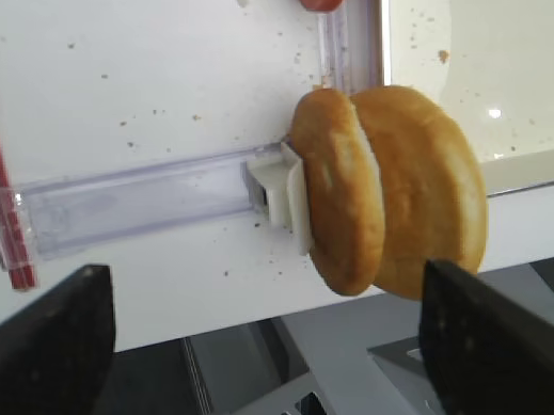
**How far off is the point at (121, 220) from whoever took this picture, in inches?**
Approximately 10.2 in

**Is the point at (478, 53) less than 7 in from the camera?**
No

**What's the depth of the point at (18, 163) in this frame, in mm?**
Approximately 240 mm

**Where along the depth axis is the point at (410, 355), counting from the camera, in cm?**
Approximately 51.8 cm

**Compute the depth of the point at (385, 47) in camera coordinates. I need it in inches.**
Approximately 9.8 in

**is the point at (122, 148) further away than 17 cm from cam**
Yes

